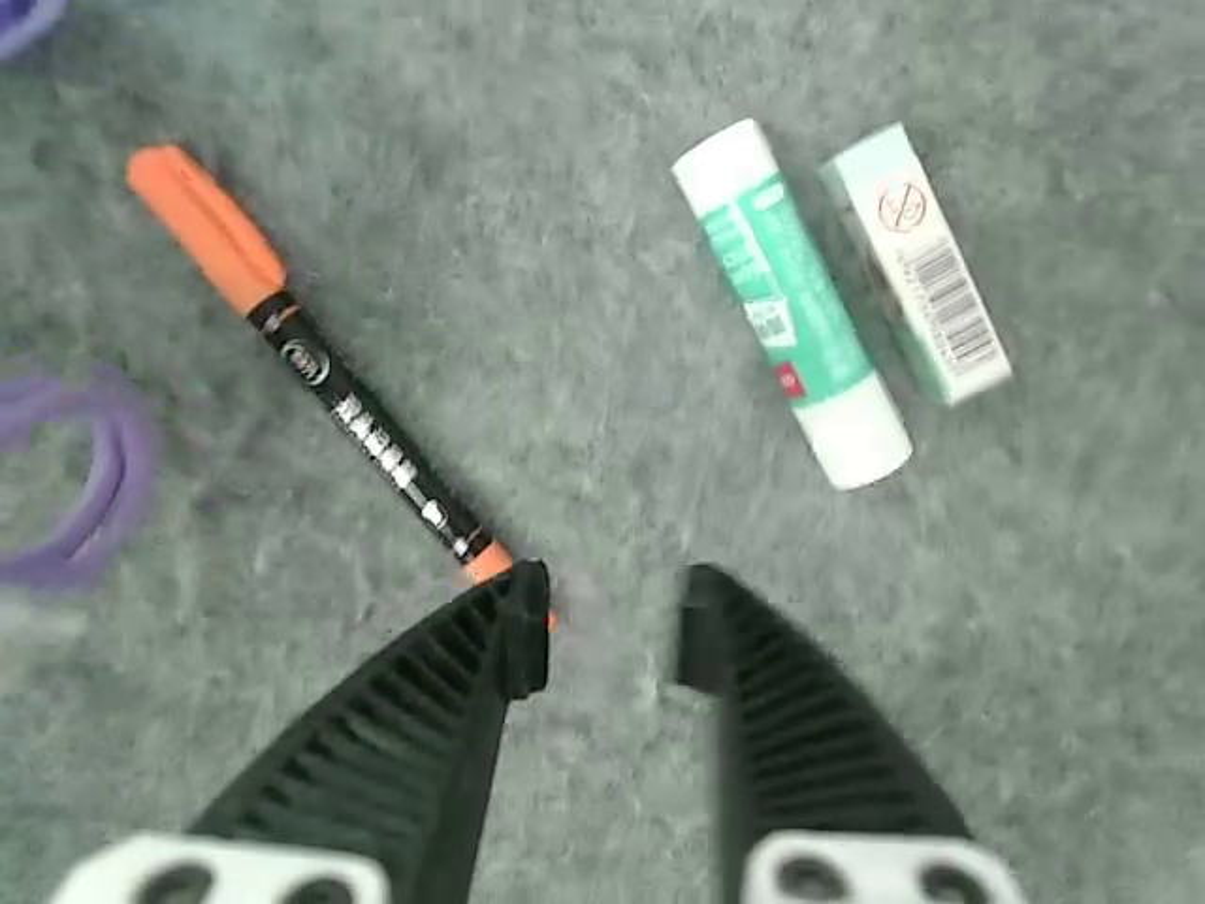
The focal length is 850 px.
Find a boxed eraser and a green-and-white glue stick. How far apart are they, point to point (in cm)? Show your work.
Boxed eraser: at (914, 262), depth ≈ 18.1 cm
Green-and-white glue stick: at (791, 304), depth ≈ 18.2 cm
Gap across the image ≈ 2.7 cm
Depth gap = 18.2 - 18.1 = 0.1 cm
Distance = √(gap across the image² + depth gap²) = √(2.7² + 0.1²) = 2.7 cm
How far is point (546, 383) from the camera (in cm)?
20.2
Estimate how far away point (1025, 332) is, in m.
0.200
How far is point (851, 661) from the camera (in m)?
0.215
